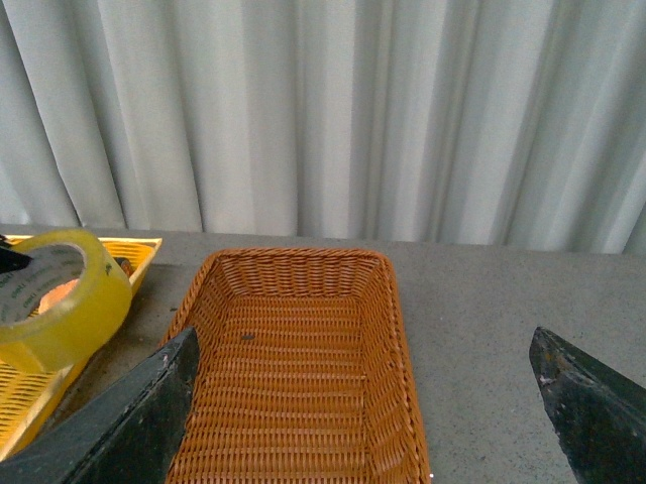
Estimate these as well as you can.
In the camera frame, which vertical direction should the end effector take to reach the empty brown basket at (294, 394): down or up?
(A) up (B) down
(B)
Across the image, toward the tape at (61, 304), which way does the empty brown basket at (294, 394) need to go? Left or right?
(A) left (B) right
(A)
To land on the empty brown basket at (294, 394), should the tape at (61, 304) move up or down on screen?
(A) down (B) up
(A)
